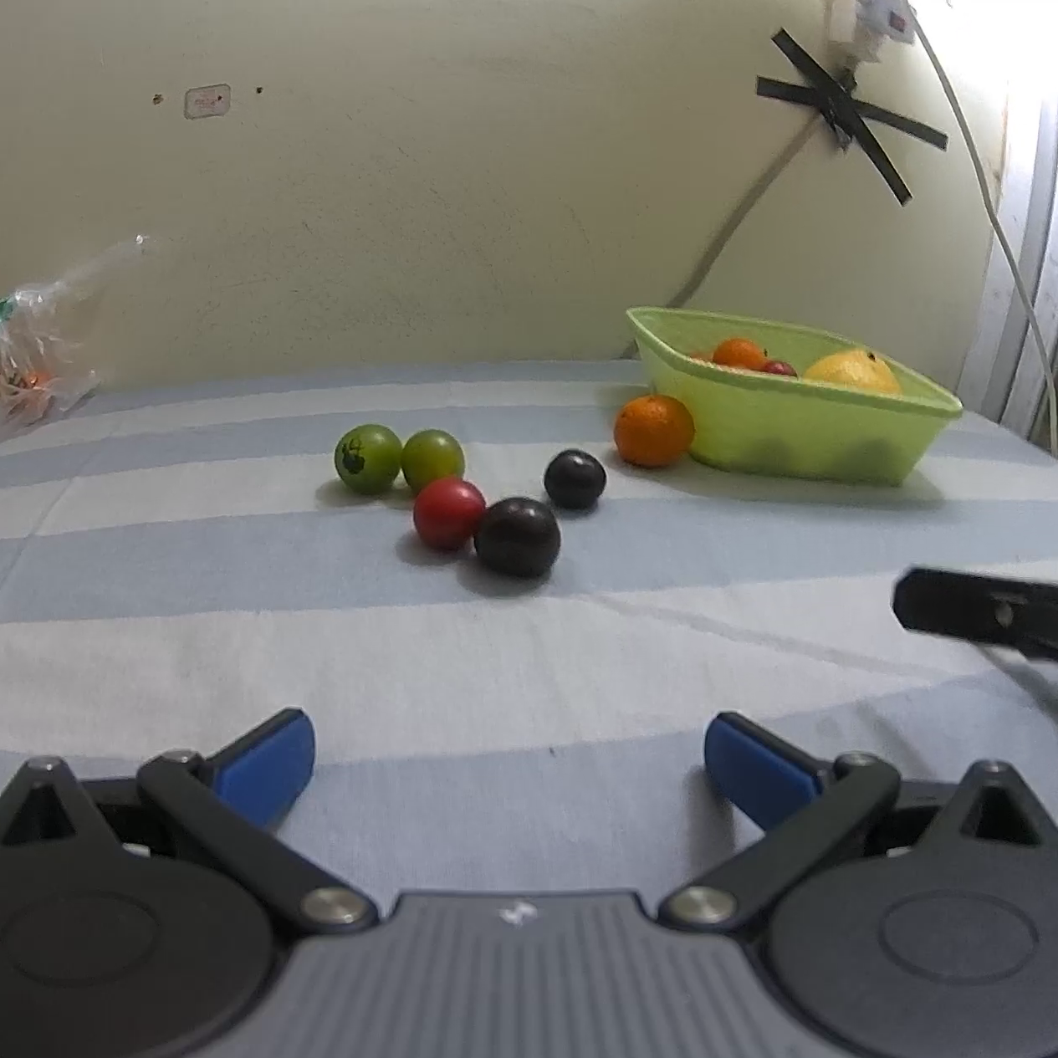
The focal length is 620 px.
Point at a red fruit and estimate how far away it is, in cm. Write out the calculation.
Pixel: (449, 508)
Opposite edges: (430, 546), (462, 479)
Size in the image = √((462 - 430)² + (546 - 479)²) = 74 px
Actual size ≈ 2.6 cm
Distance = focal length · actual size / size in the image = 620 · 2.6 / 74 = 21.8 cm
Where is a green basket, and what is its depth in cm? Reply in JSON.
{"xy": [769, 424], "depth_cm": 26.9}
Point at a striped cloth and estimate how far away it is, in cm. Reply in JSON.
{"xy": [161, 568], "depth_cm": 20.9}
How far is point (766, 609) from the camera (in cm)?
20.4
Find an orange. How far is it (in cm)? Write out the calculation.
Pixel: (653, 428)
Opposite edges: (654, 395), (654, 467)
Size in the image = 467 - 395 = 72 px
Actual size ≈ 3.4 cm
Distance = focal length · actual size / size in the image = 620 · 3.4 / 72 = 29.3 cm
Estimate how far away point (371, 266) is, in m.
0.408
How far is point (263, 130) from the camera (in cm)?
32.8
